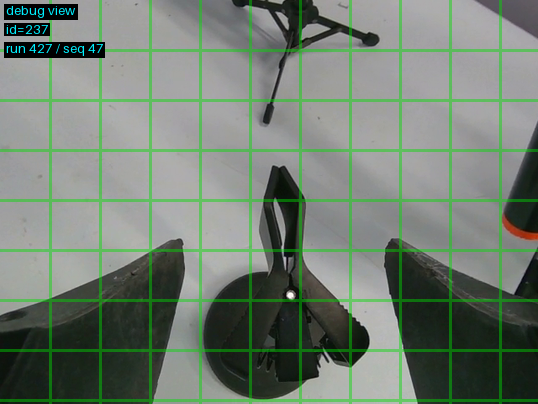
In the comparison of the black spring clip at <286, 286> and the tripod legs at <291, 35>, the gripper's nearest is the black spring clip.
